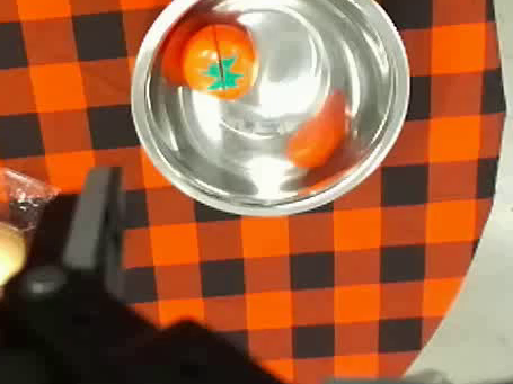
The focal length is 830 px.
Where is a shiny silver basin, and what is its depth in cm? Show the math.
Position in the image: (297, 59)
Edges: (131, 90), (409, 90)
Apparent span = 409 - 131 = 278 px
True span ≈ 19.9 cm
Distance = focal length * true span / apparent span = 830 * 19.9 / 278 = 59.4 cm
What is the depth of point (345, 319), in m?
0.770
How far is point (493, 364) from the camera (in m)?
1.785
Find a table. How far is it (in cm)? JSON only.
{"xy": [258, 294], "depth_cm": 76.1}
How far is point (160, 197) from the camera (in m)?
0.718
